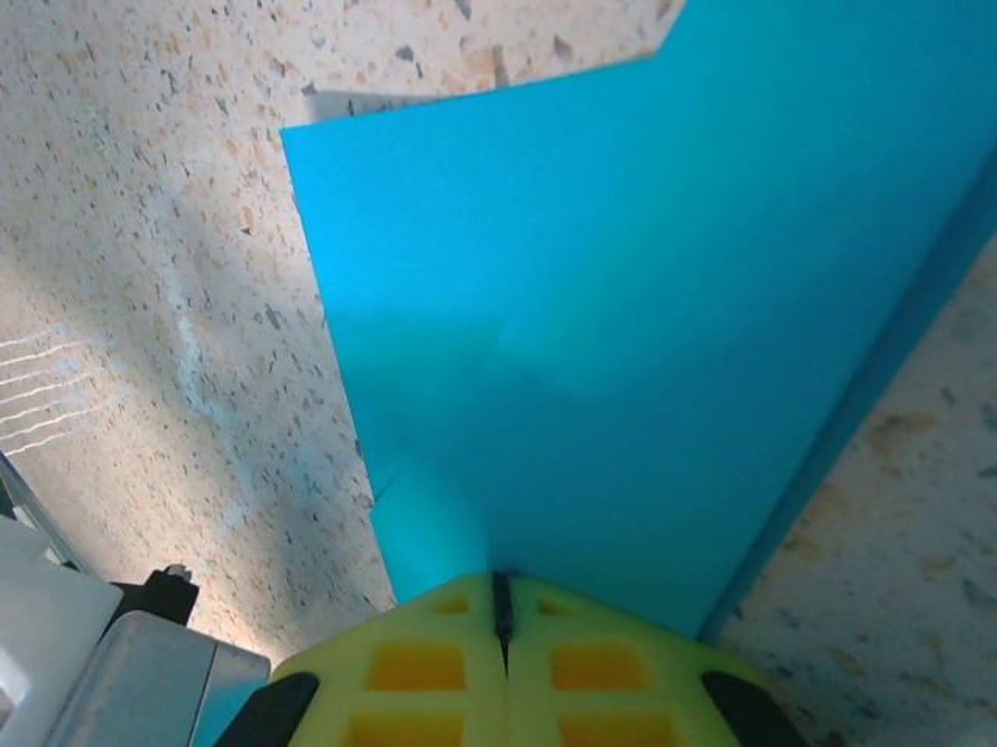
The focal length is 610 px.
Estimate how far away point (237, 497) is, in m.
0.161
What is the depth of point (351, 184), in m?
0.083
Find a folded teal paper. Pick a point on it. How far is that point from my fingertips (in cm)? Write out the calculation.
Where the fingertips would meet: pixel (509, 606), depth ~ 9.3 cm
Folded teal paper: pixel (653, 312), depth ~ 6.0 cm
Forward = object depth - fingertip depth = 6.0 - 9.3 = -3.3 cm
Right of the fingertips ~ 1.4 cm
Down from the fingertips ~ -4.1 cm
Distance = sqrt(forward**2 + right**2 + down**2) = sqrt((-3.3)**2 + 1.4**2 + (-4.1)**2) = 5.4 cm
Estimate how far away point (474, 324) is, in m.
0.076
